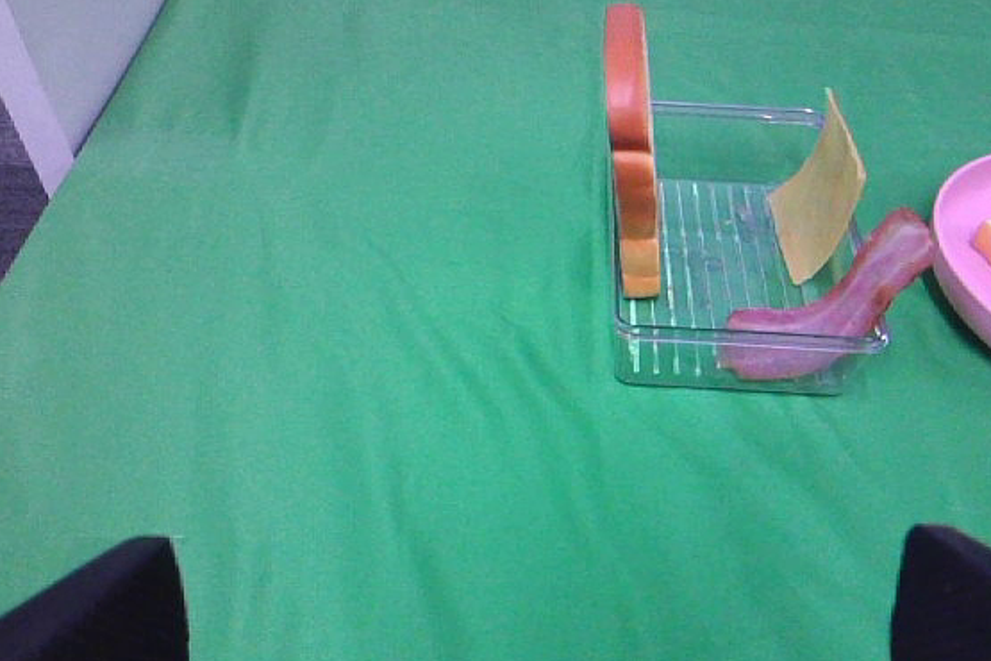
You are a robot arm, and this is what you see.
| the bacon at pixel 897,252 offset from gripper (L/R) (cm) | right by 17.8 |
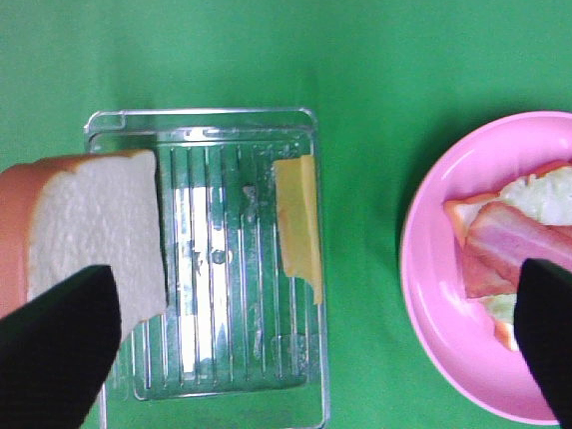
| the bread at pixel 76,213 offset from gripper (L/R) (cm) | left by 10.9 |
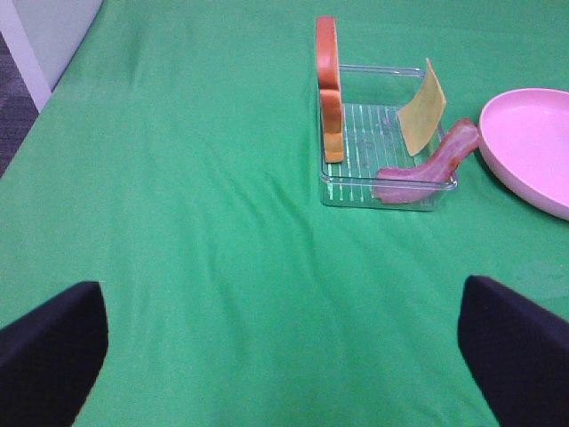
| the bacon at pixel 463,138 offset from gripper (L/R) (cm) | right by 18.0 |
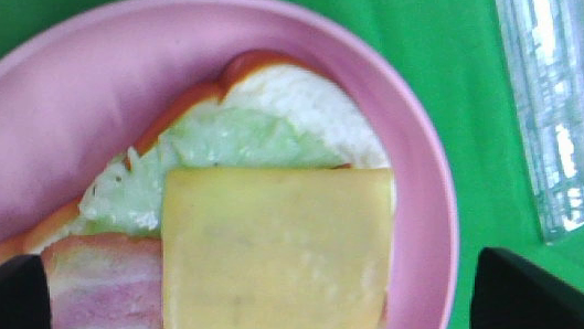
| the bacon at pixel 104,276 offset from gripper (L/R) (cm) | left by 5.0 |
